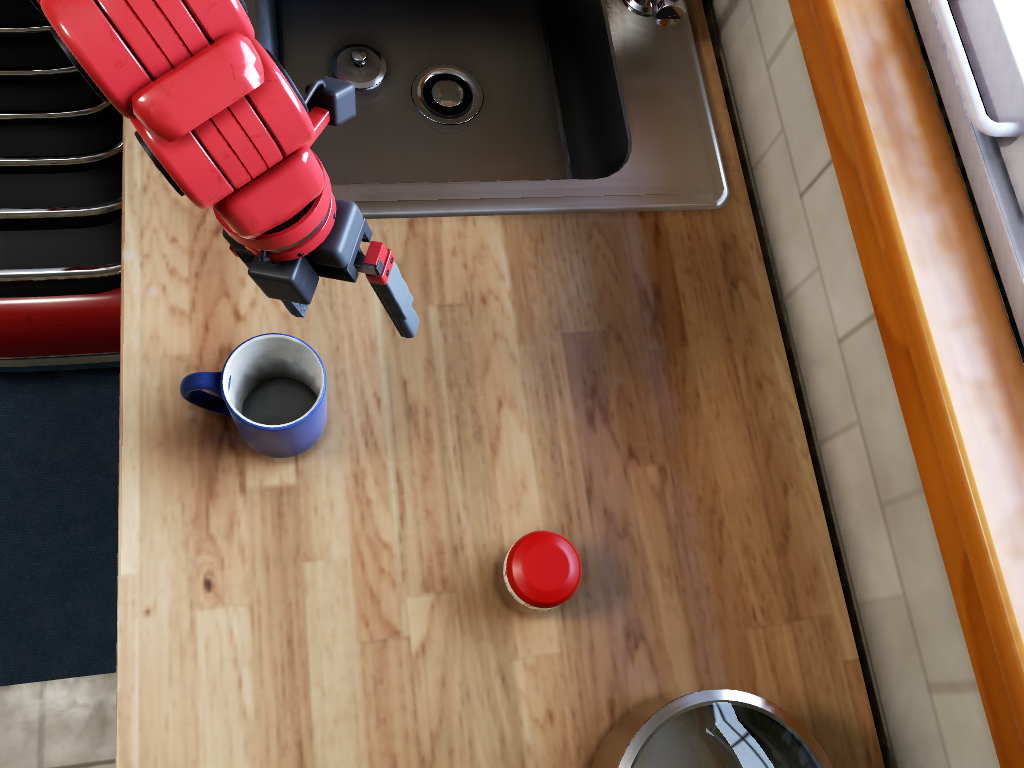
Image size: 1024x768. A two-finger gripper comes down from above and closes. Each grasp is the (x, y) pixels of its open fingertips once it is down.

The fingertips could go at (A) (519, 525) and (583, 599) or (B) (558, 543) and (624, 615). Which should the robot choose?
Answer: A

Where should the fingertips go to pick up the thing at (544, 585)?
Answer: [[509, 531], [566, 615]]

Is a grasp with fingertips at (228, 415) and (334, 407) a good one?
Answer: Yes

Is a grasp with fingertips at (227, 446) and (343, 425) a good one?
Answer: No

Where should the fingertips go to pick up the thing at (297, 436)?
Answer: [[229, 429], [333, 405]]

